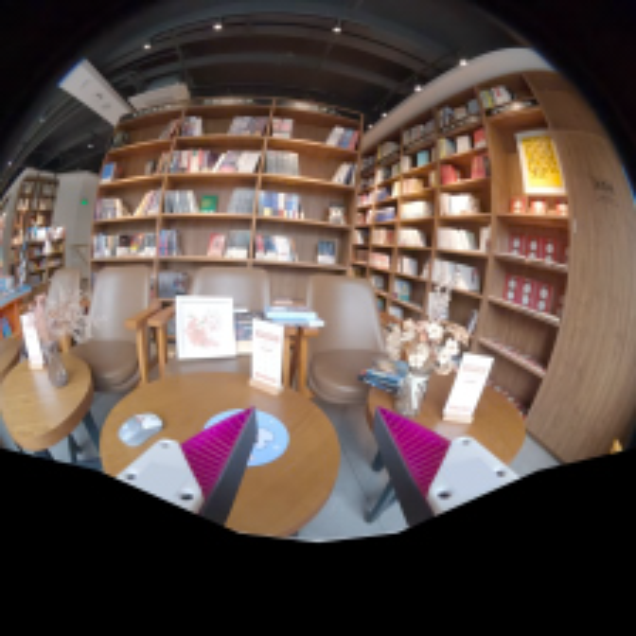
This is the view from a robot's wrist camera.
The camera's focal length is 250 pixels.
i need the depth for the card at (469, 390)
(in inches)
23.8
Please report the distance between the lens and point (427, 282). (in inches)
101.2
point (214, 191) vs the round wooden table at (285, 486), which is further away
point (214, 191)
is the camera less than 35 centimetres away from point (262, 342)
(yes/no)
No.
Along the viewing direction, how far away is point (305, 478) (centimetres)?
41.5
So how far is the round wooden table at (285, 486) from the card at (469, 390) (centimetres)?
56.0
